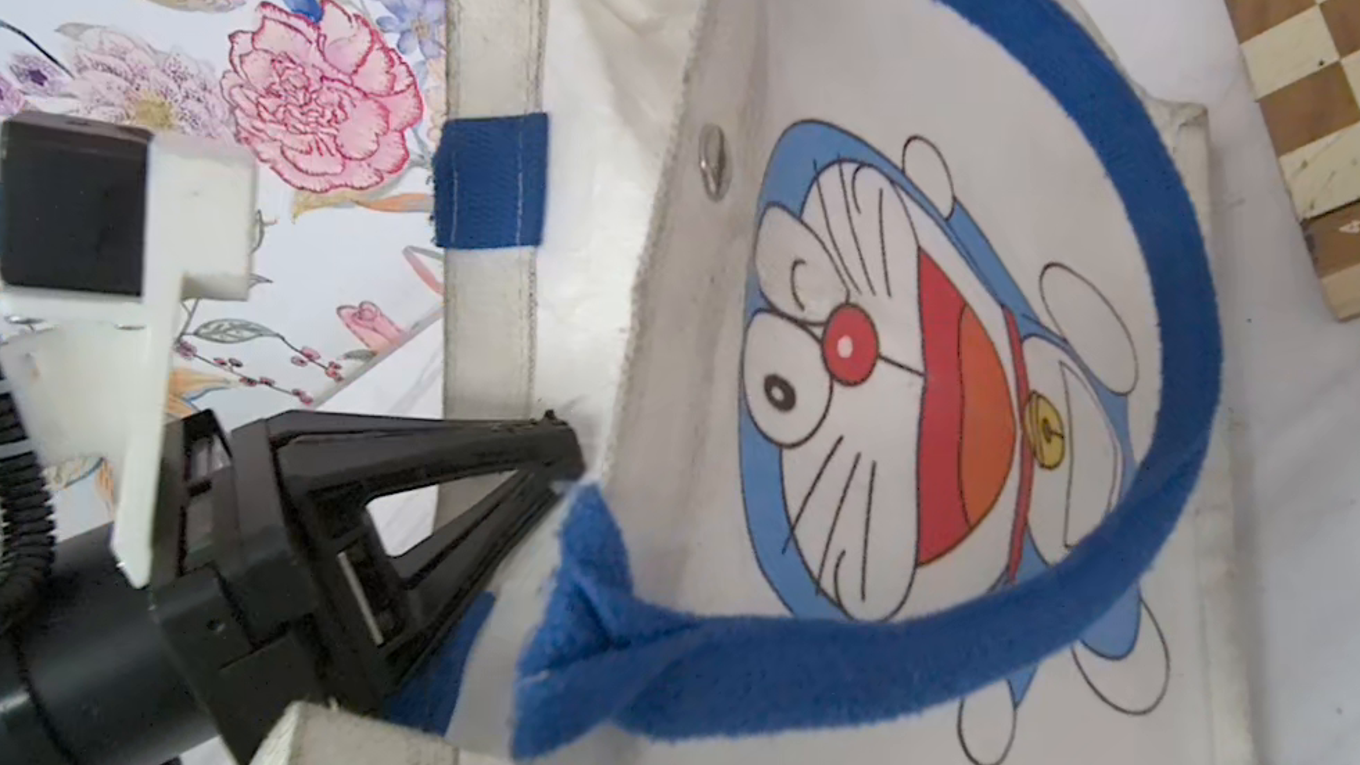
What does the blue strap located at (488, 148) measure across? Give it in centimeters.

Maybe 3.2 cm.

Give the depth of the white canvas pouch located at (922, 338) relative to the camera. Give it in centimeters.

The depth is 19.3 cm.

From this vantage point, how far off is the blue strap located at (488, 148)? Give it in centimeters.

Estimated at 27.9 cm.

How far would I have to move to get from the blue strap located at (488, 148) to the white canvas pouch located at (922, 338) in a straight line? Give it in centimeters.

I'd say 15.5 cm.

